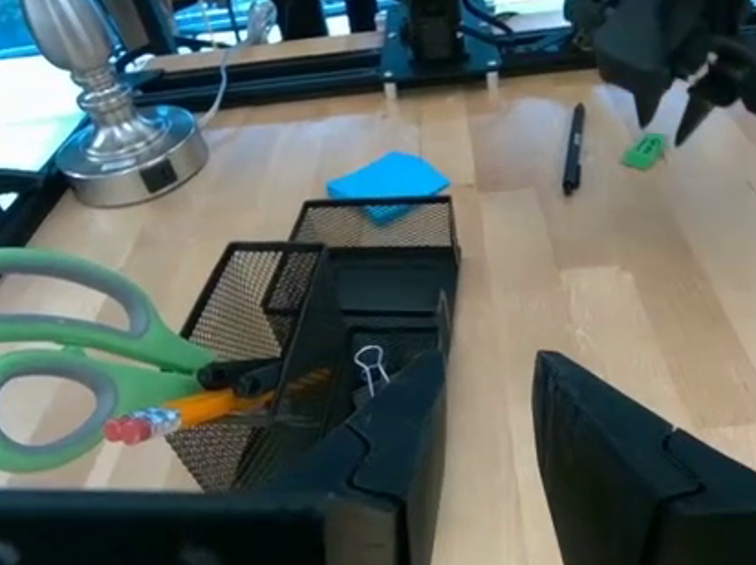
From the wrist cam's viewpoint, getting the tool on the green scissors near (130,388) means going down.
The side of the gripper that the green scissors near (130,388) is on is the left.
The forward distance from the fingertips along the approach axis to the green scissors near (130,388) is 0.09 metres.
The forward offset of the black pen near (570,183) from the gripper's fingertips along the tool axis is 0.37 metres.
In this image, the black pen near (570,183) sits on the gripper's right.
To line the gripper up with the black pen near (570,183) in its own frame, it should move 0.10 metres to the right and 0.03 metres down.
